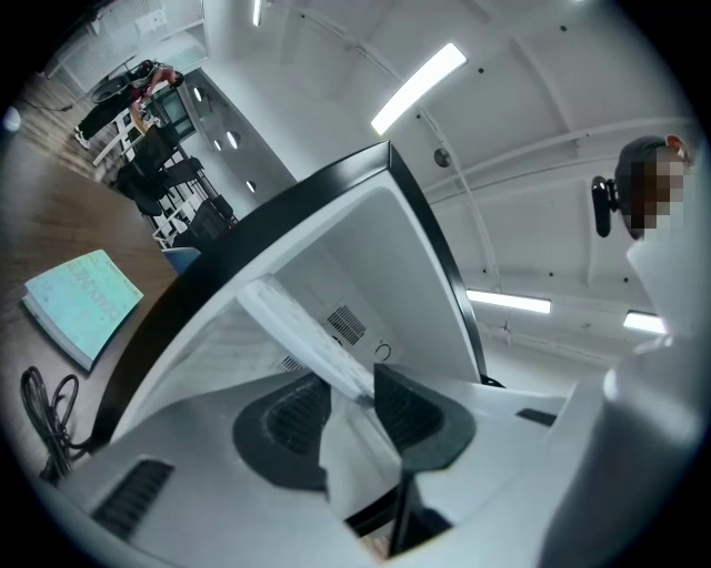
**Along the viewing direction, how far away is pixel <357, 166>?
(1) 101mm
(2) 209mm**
(1) 101mm

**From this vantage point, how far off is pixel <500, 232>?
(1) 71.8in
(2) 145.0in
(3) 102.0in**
(1) 71.8in

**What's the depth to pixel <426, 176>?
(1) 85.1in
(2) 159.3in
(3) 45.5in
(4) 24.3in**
(1) 85.1in

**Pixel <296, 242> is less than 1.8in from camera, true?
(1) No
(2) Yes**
(1) No

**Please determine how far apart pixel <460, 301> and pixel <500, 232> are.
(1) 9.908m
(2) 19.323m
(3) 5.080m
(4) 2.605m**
(4) 2.605m

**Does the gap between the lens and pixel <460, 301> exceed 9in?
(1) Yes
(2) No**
(2) No

